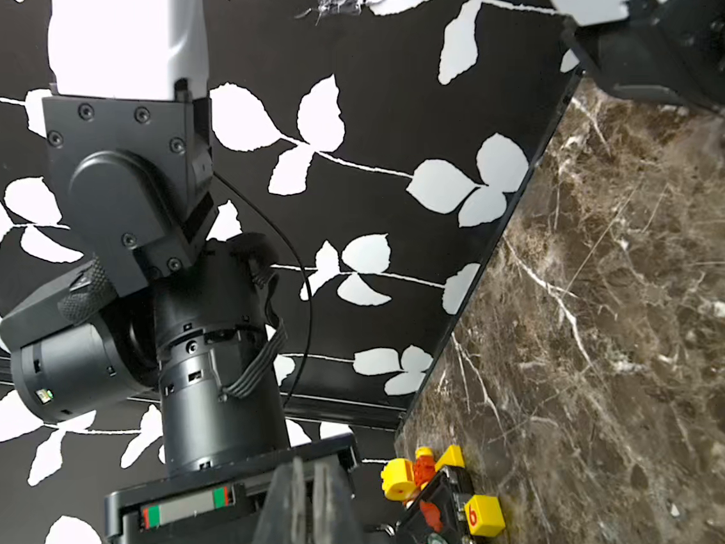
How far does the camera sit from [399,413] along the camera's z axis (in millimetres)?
909

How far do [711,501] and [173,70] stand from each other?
387 mm

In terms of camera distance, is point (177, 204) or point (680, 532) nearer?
point (177, 204)

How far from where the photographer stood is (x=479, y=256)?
69.7cm

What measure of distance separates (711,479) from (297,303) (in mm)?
540

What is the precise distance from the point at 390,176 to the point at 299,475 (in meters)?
0.54

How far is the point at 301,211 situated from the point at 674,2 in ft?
1.63

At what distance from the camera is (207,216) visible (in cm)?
21.9

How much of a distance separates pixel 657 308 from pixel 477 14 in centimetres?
34.1

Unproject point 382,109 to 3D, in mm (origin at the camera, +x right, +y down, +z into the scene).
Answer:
(23, -196, 545)

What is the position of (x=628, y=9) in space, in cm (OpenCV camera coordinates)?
(10.7, -10.1, 18.3)

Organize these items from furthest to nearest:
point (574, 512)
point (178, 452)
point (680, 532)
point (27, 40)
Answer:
point (27, 40), point (574, 512), point (680, 532), point (178, 452)

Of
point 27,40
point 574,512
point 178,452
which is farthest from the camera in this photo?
point 27,40

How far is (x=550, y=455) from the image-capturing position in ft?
1.48

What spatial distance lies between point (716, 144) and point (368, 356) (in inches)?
23.42

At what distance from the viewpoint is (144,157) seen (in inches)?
6.26

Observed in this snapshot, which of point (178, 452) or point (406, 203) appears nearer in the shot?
point (178, 452)

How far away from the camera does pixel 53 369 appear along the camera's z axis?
0.634ft

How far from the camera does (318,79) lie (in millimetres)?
514

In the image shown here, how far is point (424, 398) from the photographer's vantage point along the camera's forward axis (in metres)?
0.74

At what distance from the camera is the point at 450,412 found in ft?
2.14

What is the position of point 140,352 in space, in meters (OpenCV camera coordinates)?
(-0.112, 0.037, 0.207)

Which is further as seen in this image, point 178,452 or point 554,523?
point 554,523
